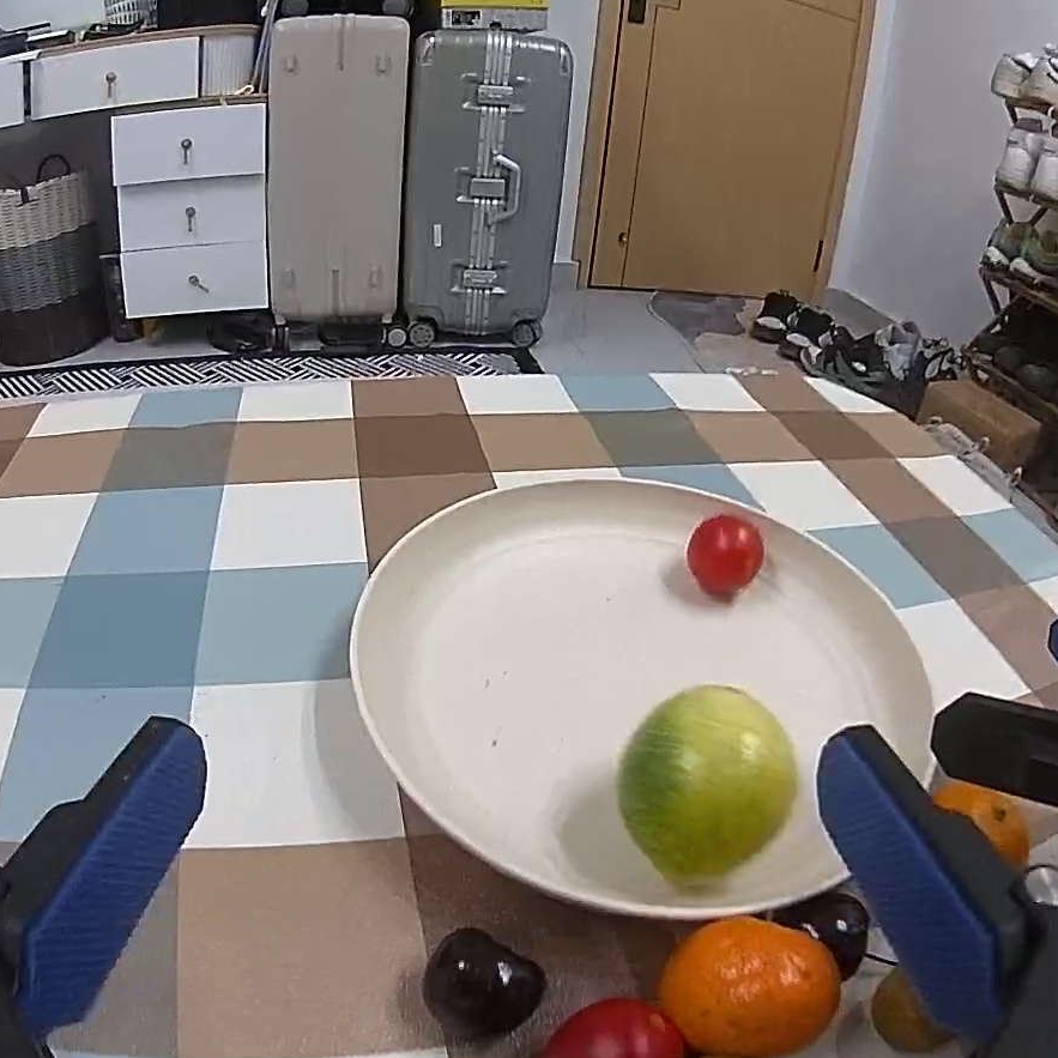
Prompt: Real dimensions only: which is smaller, the green-yellow round fruit located at (707,774) or the dark purple fruit located at (481,990)?
Response: dark purple fruit

Prompt: For the small red fruit located at (726,546) to reach the location of the dark purple fruit located at (481,990), what distances along the camera's left/right, up/down and forward/back are needed? In centimeters, please. No need to be exact. Positive means right and up and forward.
Response: -9, -9, -15

Prompt: vertically in the picture, does the dark purple fruit located at (481,990) go down or up to reach the white plate located at (527,622)?
Response: up

Prompt: In this wrist-camera shot, is the dark purple fruit located at (481,990) to the right or the left of the green-yellow round fruit located at (707,774)?
Response: left

Prompt: is the small red fruit located at (726,546) less than 6.2 cm across
(yes/no)
Response: yes

